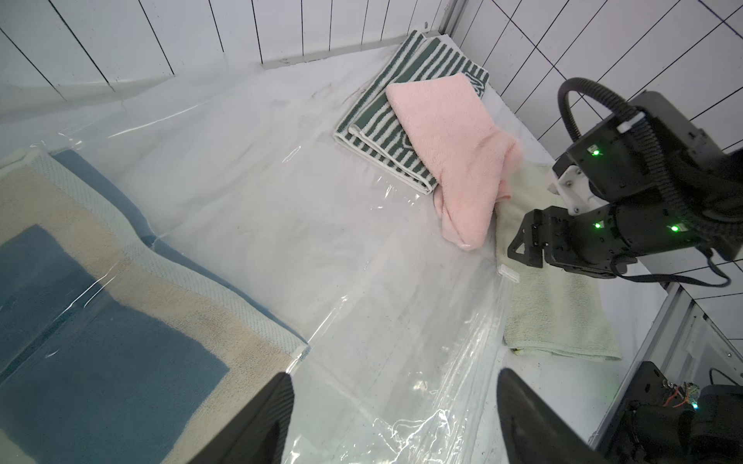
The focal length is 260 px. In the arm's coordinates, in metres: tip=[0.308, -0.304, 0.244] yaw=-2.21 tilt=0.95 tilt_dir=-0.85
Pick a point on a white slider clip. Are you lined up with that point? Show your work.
White slider clip: pixel (507, 276)
Going straight down, the gripper lands at: (323, 371)
Gap right in the picture ≈ 0.266 m
Gap up in the picture ≈ 0.122 m
Picture right, in the arm's axes = (cos(yaw), sin(yaw)) = (cos(-2.21), sin(-2.21)) = (-0.597, -0.803)
Picture up, in the arm's axes = (-sin(yaw), cos(yaw)) = (0.803, -0.597)
Move = gap right × picture right + gap up × picture up = 0.266 × (-0.597, -0.803) + 0.122 × (0.803, -0.597) = (-0.061, -0.286) m
Target = tip + move = (0.308, -0.304) + (-0.061, -0.286) = (0.247, -0.590) m
Distance to move = √((-0.061)² + (-0.286)²) = 0.292 m
Lined up (within 0.02 m)? 0.292 ≥ 0.02, so no
